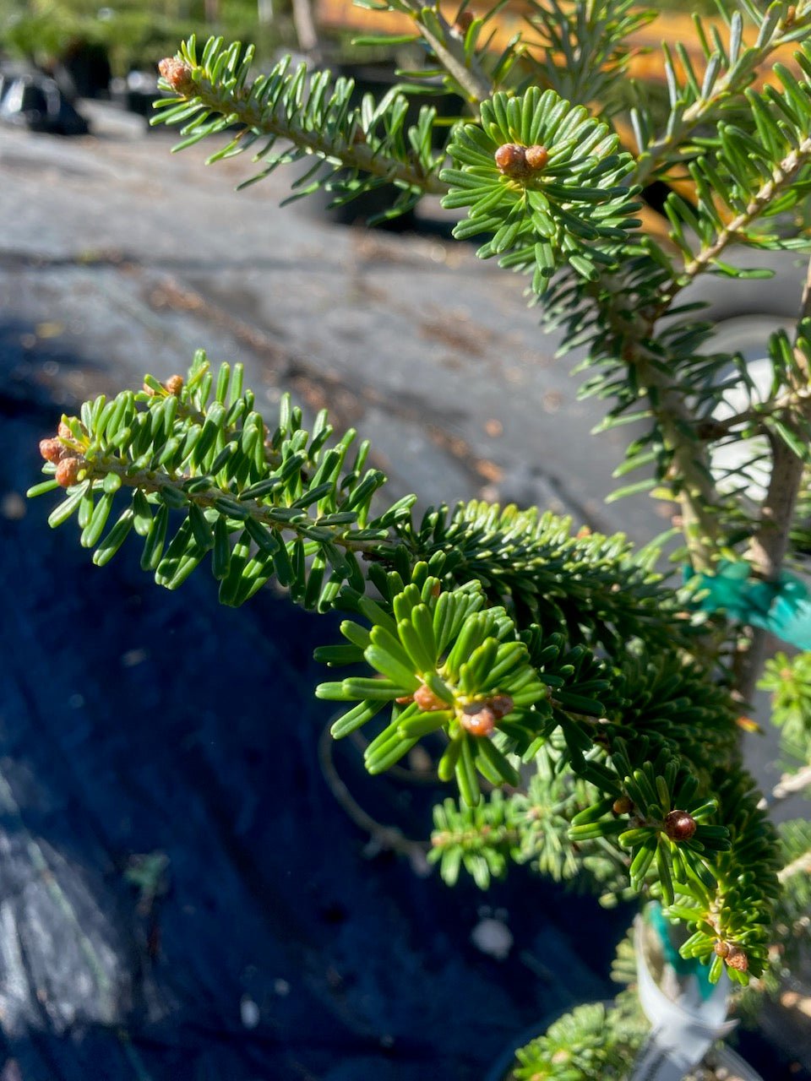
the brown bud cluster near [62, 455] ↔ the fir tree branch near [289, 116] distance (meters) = 0.10
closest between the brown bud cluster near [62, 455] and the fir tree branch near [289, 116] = brown bud cluster
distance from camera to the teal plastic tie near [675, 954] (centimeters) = 32
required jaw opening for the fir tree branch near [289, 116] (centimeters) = 3
